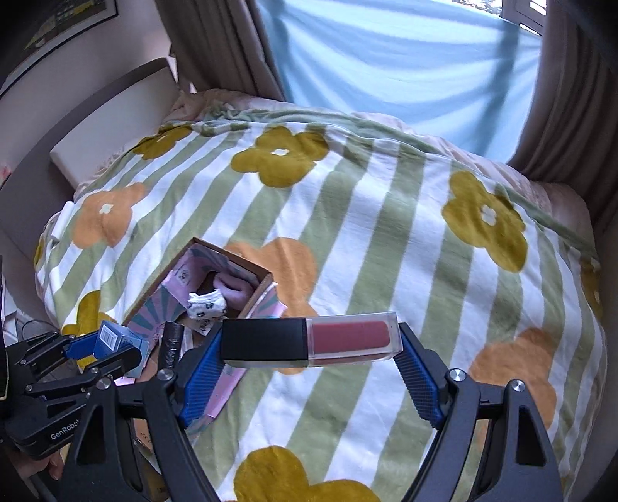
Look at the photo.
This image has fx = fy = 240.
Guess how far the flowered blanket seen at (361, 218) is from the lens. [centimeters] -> 47.2 centimeters
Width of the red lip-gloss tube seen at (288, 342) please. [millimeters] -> 22 millimeters
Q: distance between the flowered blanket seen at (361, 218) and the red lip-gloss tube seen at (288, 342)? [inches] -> 16.2 inches
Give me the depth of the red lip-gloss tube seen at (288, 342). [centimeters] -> 9.9 centimeters
